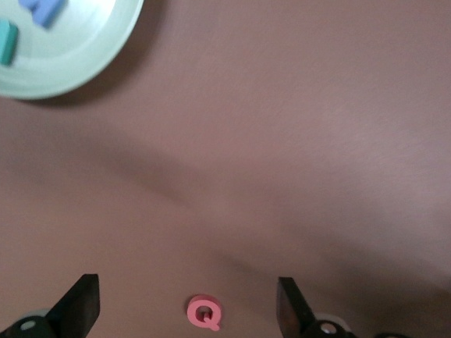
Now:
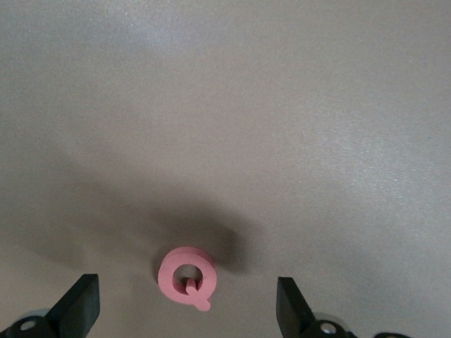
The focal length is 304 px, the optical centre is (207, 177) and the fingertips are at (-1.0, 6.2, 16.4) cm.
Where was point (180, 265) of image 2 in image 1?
[199, 306]
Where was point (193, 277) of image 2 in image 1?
[208, 311]
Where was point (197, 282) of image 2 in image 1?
[210, 314]
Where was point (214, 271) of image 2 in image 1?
[219, 308]
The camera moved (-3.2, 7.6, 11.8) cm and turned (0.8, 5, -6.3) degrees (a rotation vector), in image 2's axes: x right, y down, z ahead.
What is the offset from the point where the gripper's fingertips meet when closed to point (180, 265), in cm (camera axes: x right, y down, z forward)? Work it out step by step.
Same point in image 1: (199, 306)
Lens distortion: small
Corrected for the turn = (199, 306) rotated by (-0.8, -5, 6.3) degrees = (158, 309)
Parallax in y = 309 - 265 = 44 px
Pixels from centre = 309 - 177 = 132 px
Depth = (focal length * move down - pixels from centre * move ahead) / parallax = (304 * 7.6 - 132 * 11.8) / 44 = (2310.4 - 1557.6) / 44 = 752.8 / 44 = 17.1 cm
Right of the camera = (x - centre x) * depth / focal length = (180 - 207) * 17.1 / 304 = -1.5 cm
Down from the camera = (y - centre y) * depth / focal length = (265 - 177) * 17.1 / 304 = 5.0 cm
Offset = (right, down, depth) - fingertips = (-1.5, 5.0, 17.1) - (-1.0, 6.2, 16.4) = (-0.5, -1.2, 0.7) cm
Between the fingers? maybe
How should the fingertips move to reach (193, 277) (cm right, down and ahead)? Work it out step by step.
Same point in image 1: (208, 311)
Lens distortion: small
Corrected for the turn = (208, 311) rotated by (-0.8, -5, 6.3) degrees = (166, 315)
Parallax in y = 315 - 277 = 38 px
Pixels from centre = 315 - 177 = 138 px
Depth = (focal length * move down - pixels from centre * move ahead) / parallax = (304 * 7.6 - 138 * 11.8) / 38 = (2310.4 - 1628.4) / 38 = 682 / 38 = 17.9 cm
Right of the camera = (x - centre x) * depth / focal length = (193 - 207) * 17.9 / 304 = -0.8 cm
Down from the camera = (y - centre y) * depth / focal length = (277 - 177) * 17.9 / 304 = 5.9 cm
Offset = (right, down, depth) - fingertips = (-0.8, 5.9, 17.9) - (-1.0, 6.2, 16.4) = (0.2, -0.3, 1.5) cm
Between the fingers? maybe
